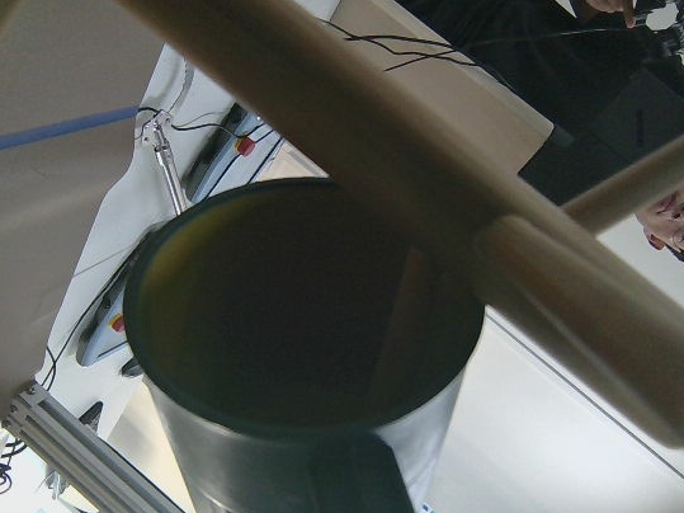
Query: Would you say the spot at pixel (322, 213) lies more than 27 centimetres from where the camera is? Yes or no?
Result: No.
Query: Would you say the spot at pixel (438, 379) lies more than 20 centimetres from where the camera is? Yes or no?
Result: No.
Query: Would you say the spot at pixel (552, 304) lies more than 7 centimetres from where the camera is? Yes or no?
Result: Yes.
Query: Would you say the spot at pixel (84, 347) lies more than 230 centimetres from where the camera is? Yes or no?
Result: No.
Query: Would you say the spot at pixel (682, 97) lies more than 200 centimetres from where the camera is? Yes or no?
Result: No.
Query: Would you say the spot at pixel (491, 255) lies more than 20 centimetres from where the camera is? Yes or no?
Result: No.
